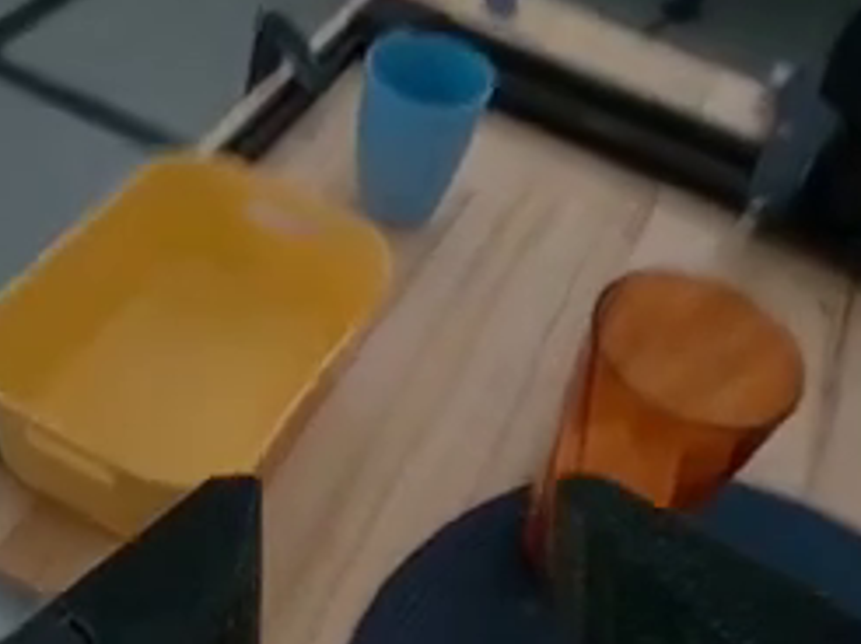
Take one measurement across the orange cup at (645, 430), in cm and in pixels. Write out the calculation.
True span ≈ 7.4 cm
Endpoints: (567, 404), (743, 463)
Apparent span = √((743 − 567)² + (463 − 404)²) = 186 px
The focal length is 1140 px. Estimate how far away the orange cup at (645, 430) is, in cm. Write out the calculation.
Distance from the camera = focal length × true span / apparent span = 1140 × 7.4 / 186 = 45.4 cm
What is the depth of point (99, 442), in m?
0.575
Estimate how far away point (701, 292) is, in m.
0.491
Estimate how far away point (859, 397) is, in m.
0.698
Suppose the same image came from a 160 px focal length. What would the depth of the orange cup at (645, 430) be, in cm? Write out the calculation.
Distance from the camera = focal length × true span / apparent span = 160 × 7.4 / 186 = 6.4 cm
